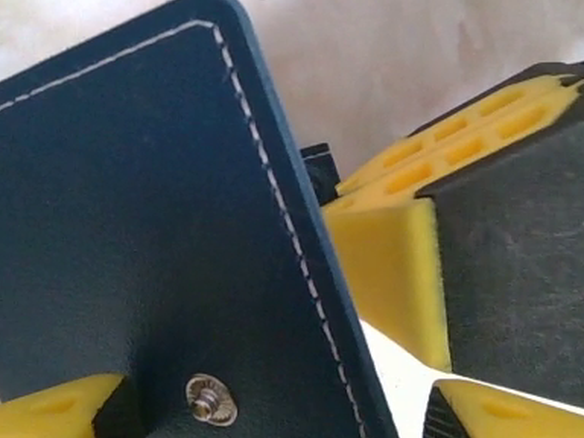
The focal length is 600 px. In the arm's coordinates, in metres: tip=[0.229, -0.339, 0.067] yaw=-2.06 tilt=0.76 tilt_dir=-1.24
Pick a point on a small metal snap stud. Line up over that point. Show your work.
Small metal snap stud: at (213, 406)
Spot straight below the gripper: (281, 406)
Offset right in the picture ≈ -0.013 m
Offset up in the picture ≈ 0.002 m
Picture right, in the arm's axes = (cos(yaw), sin(yaw)) = (cos(-2.06), sin(-2.06)) = (-0.470, -0.883)
Picture up, in the arm's axes = (-sin(yaw), cos(yaw)) = (0.883, -0.470)
Move = offset right × picture right + offset up × picture up = -0.013 × (-0.470, -0.883) + 0.002 × (0.883, -0.470) = (0.008, 0.011) m
New position = tip + move = (0.229, -0.339) + (0.008, 0.011) = (0.237, -0.328) m
Distance to move = √(0.008² + 0.011²) = 0.014 m
Already lined up (within 0.02 m)? 0.014 < 0.02, so yes
